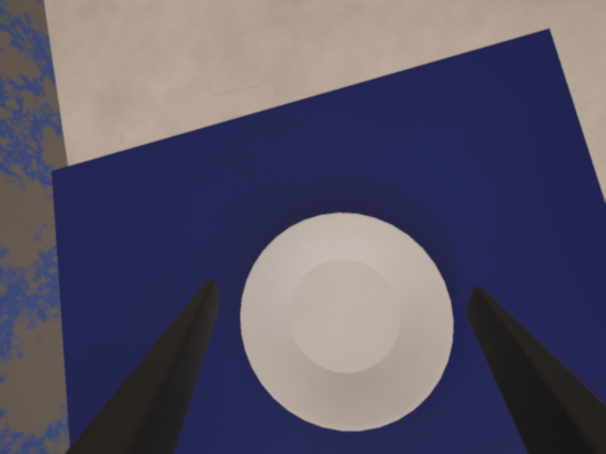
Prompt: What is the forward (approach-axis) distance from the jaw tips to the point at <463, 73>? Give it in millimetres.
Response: 198mm

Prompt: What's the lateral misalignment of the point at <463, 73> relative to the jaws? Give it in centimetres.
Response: right by 9.6cm

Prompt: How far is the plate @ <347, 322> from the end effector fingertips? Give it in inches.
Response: 5.9in

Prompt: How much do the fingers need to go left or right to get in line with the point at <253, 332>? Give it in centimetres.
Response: left by 5.1cm

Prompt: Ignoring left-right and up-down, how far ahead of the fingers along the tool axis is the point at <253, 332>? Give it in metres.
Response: 0.098m

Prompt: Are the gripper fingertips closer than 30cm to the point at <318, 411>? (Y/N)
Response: Y

